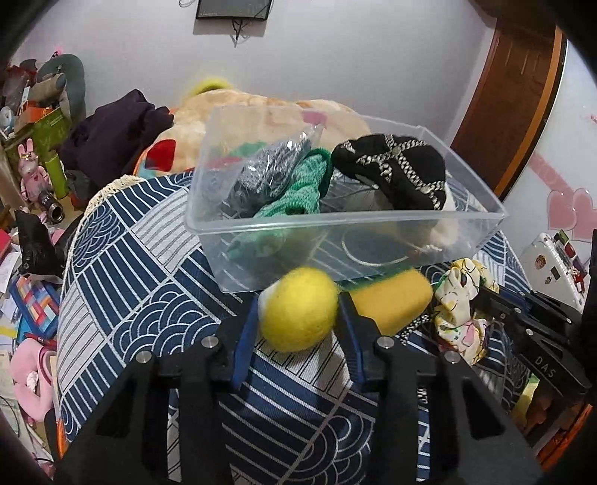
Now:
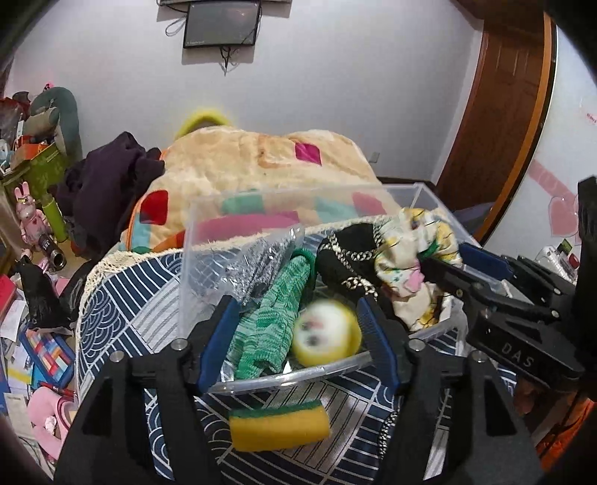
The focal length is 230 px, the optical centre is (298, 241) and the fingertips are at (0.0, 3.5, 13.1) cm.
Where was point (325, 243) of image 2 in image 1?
[340, 146]
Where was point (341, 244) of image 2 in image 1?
[356, 149]
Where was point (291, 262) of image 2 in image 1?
[308, 159]
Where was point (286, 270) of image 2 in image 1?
[304, 164]
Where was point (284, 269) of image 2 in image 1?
[302, 163]
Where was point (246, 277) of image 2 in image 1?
[263, 167]
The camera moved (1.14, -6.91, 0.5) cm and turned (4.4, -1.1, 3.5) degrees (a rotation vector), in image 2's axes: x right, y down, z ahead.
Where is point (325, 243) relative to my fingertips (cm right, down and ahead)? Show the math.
Same point in image 1: (340, 146)
Lens distortion: too large to triangulate
Estimated depth ≈ 18.1 cm
Right of the camera = (x - centre x) × depth / focal length = (325 - 298) × 18.1 / 230 = 2.1 cm
Down from the camera = (y - centre y) × depth / focal length = (243 - 241) × 18.1 / 230 = 0.2 cm
From the fingertips = (right, down, depth) - fingertips = (2.1, 0.2, 18.1) - (0.0, 3.5, 13.1) = (2.1, -3.3, 5.0) cm
Between the fingers? no
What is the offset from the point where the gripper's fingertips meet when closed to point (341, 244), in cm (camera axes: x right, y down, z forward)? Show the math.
Same point in image 1: (356, 149)
Lens distortion: too large to triangulate
Estimated depth ≈ 17.4 cm
Right of the camera = (x - centre x) × depth / focal length = (341 - 298) × 17.4 / 230 = 3.3 cm
Down from the camera = (y - centre y) × depth / focal length = (244 - 241) × 17.4 / 230 = 0.2 cm
From the fingertips = (right, down, depth) - fingertips = (3.3, 0.2, 17.4) - (0.0, 3.5, 13.1) = (3.3, -3.3, 4.3) cm
Between the fingers? no
